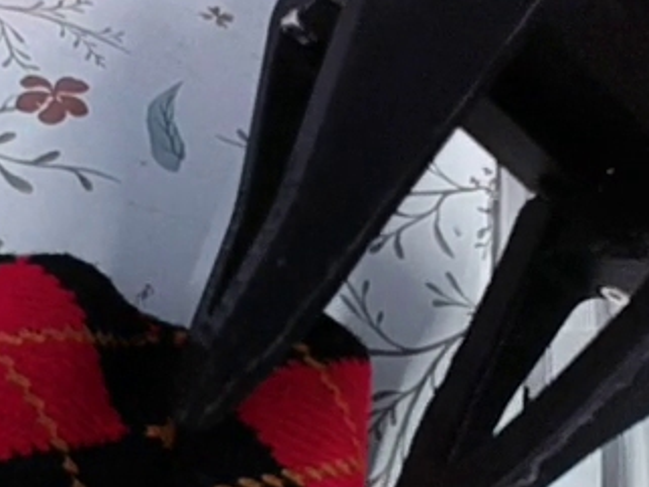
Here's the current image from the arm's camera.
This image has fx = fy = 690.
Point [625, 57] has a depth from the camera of 8.4 centimeters.
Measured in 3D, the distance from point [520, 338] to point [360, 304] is 4.4 centimeters.
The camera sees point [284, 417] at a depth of 9.8 centimeters.
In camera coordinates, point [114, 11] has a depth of 17.9 centimeters.
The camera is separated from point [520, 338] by 12.2 centimeters.
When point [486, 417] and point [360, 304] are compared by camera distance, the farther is point [360, 304].
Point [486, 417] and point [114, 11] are 14.3 centimeters apart.
